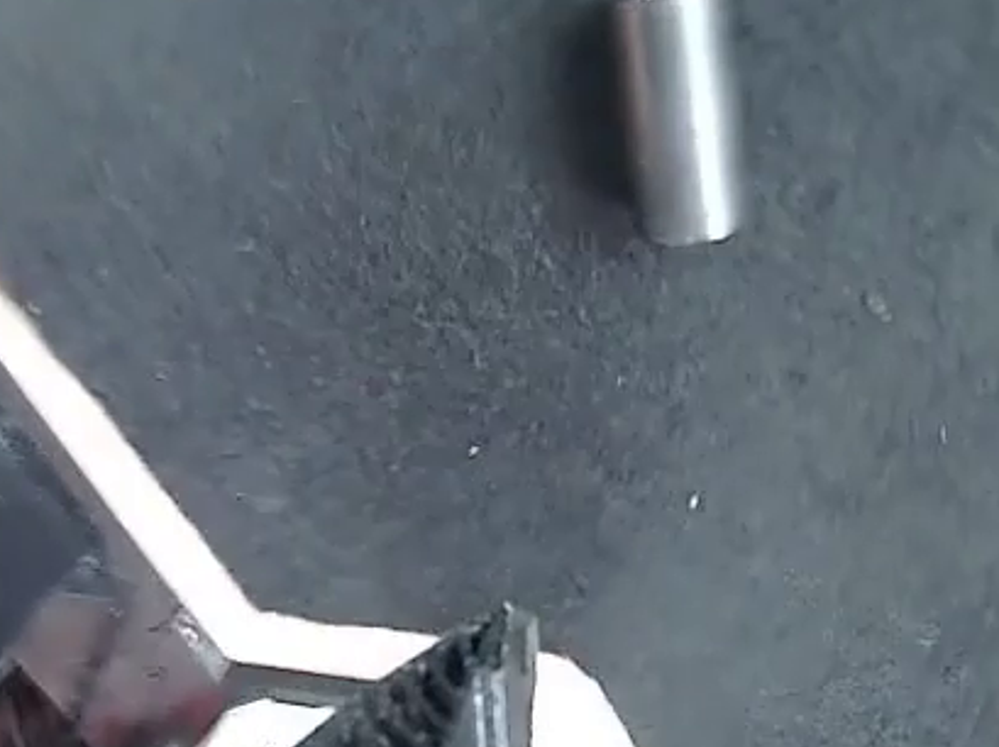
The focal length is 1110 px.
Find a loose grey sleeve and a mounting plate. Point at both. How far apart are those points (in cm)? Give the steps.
Loose grey sleeve: at (680, 111), depth ≈ 16.7 cm
Mounting plate: at (76, 479), depth ≈ 20.8 cm
Gap across the image ≈ 12.2 cm
Depth gap = 20.8 - 16.7 = 4.1 cm
Total distance = √(gap across the image² + depth gap²) = √(12.2² + 4.1²) = 12.9 cm
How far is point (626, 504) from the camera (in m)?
0.205
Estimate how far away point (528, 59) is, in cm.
17.1
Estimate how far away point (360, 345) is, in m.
0.194
